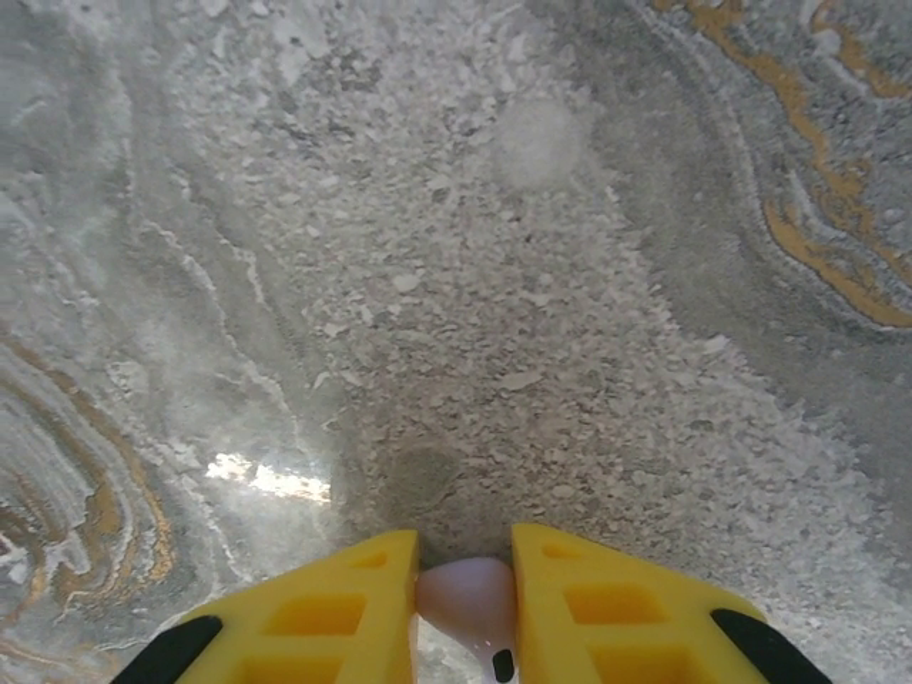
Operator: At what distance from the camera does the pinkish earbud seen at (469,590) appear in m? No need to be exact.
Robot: 0.09 metres
